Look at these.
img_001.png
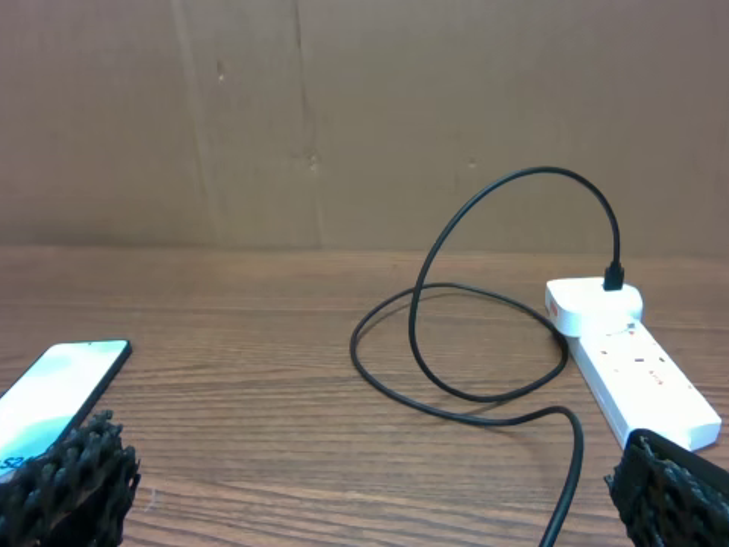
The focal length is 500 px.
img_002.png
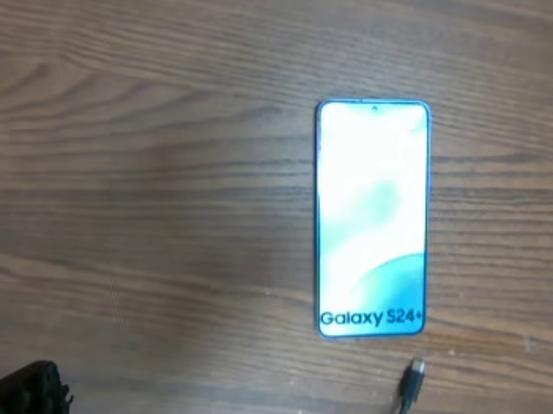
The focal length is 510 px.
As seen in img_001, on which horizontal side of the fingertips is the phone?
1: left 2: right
1

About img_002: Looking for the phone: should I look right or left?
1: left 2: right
2

